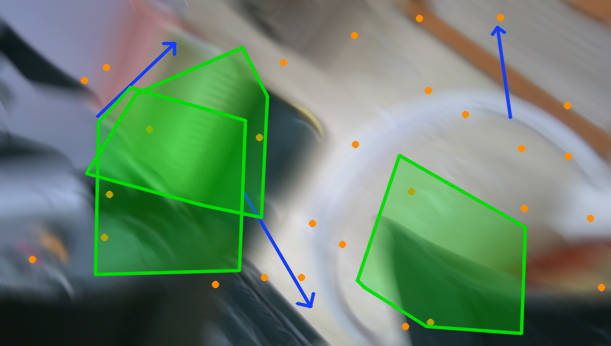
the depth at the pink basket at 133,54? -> 80.8cm
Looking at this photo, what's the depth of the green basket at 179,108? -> 73.6cm
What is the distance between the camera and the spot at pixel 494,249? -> 40.9cm
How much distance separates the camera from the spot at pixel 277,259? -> 56.9cm
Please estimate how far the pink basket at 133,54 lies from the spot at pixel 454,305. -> 95.4cm
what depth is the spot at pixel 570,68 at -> 38.4cm
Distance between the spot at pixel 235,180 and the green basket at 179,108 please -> 25.5cm
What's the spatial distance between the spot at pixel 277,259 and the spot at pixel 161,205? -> 34.4cm
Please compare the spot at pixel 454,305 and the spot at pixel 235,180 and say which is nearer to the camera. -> the spot at pixel 454,305
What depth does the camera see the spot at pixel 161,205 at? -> 73.1cm
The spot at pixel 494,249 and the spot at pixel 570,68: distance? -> 24.6cm
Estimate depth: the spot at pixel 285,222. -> 56.8cm
